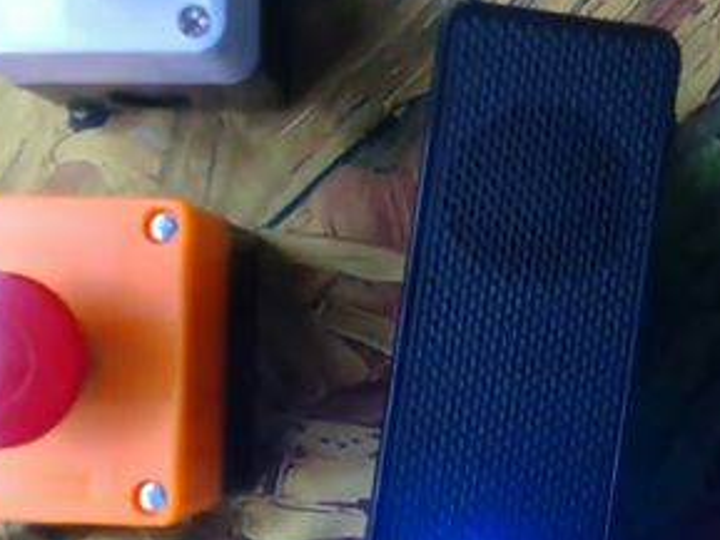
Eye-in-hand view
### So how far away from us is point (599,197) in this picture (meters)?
Approximately 0.260 m.

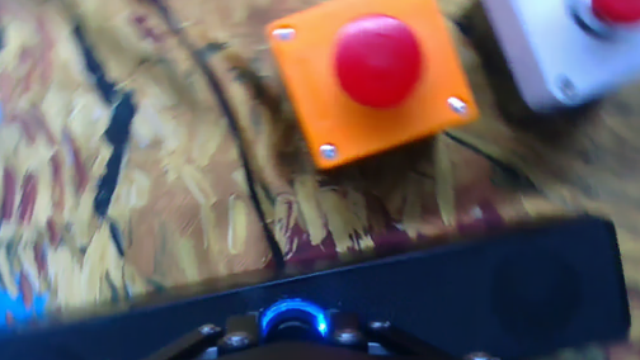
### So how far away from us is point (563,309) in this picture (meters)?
Approximately 0.269 m.

